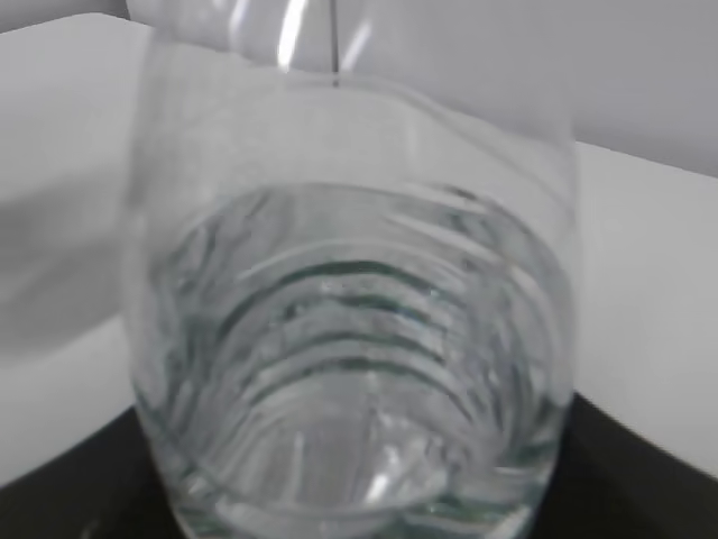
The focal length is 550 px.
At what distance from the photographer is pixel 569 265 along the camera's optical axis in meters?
0.277

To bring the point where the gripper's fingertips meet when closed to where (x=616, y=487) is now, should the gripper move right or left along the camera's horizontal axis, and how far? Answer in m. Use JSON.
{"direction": "right", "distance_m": 0.031}

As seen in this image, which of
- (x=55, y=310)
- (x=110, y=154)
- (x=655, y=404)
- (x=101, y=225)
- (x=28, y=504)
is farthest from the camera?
(x=110, y=154)

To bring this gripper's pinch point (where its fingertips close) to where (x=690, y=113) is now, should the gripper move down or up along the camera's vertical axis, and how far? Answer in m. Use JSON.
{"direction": "up", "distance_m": 0.114}

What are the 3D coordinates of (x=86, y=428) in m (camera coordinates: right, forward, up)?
(-0.105, 0.213, -0.069)

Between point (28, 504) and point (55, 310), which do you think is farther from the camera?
point (55, 310)

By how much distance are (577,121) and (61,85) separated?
1.515 ft

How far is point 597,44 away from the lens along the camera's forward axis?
380 millimetres

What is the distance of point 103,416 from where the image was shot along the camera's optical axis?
21.7 cm

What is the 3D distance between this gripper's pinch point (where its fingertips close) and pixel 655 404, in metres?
0.145

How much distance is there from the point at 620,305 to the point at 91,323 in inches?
9.63

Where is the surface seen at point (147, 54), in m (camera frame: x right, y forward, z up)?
(-0.220, 0.571, 0.200)

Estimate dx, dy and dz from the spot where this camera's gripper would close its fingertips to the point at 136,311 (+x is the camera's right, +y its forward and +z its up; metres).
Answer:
(-0.106, 0.142, -0.004)

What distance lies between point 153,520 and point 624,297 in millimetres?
236

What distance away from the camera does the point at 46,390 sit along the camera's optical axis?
0.751 feet

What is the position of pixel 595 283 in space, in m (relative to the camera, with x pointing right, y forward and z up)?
(0.112, 0.265, -0.016)

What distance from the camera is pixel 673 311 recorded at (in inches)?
9.74

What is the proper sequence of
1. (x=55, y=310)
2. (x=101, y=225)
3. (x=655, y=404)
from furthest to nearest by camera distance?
(x=101, y=225) → (x=55, y=310) → (x=655, y=404)

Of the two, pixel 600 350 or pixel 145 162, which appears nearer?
pixel 600 350

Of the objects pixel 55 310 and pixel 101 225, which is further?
pixel 101 225

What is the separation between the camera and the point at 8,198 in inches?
14.13

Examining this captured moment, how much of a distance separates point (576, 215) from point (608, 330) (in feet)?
0.302

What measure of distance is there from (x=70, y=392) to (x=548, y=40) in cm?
37.2

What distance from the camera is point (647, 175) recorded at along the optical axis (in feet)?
1.137

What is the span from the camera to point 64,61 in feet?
1.919

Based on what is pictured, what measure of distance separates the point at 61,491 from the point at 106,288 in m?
0.234

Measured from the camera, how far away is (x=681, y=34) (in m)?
0.346
